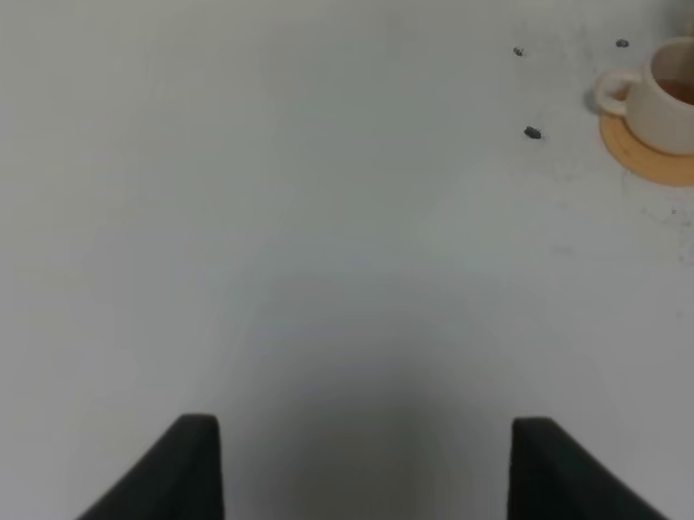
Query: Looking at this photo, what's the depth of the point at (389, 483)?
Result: 332 millimetres
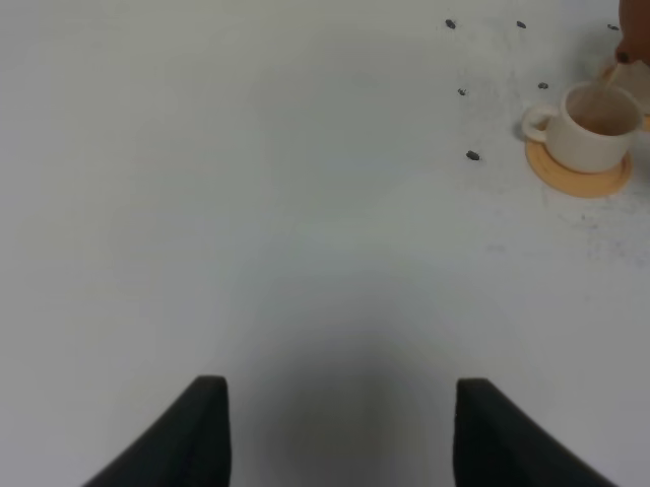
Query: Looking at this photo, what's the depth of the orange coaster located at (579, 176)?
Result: 426 millimetres
